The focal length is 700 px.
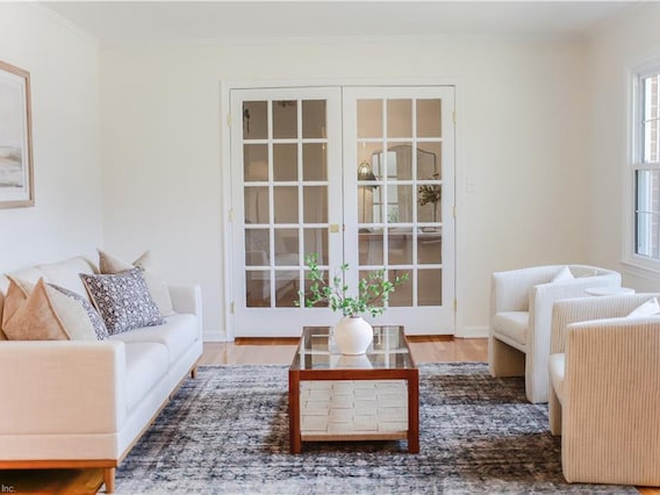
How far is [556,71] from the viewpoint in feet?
18.6

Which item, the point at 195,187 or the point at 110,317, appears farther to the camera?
the point at 195,187

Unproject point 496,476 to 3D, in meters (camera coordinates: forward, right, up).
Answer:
(2.99, 0.71, -0.98)

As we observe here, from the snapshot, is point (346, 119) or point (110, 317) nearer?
point (110, 317)

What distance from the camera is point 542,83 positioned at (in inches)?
224

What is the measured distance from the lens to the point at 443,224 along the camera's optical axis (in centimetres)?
576

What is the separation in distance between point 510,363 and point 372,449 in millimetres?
1537

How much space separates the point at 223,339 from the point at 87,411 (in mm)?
2982

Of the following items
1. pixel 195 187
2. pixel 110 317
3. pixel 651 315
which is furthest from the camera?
pixel 195 187

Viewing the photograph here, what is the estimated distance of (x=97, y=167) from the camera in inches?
223

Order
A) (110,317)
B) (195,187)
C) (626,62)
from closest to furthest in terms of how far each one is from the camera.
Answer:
(110,317), (626,62), (195,187)

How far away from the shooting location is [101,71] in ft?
18.7

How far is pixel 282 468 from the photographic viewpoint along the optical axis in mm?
3121

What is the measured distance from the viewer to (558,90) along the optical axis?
569 centimetres

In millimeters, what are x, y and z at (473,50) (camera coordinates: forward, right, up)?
(5666, 1164, 1597)

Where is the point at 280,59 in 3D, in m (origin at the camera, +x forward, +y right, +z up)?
(5.68, -0.40, 1.52)

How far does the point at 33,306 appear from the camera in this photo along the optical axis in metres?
3.07

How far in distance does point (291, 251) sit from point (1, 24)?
2683 millimetres

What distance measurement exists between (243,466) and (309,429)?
1.53 feet

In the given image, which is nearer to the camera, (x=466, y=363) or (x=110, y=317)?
(x=110, y=317)

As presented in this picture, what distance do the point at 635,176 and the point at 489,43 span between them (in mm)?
1635

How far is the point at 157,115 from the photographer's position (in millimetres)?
5745

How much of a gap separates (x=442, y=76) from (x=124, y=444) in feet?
12.9
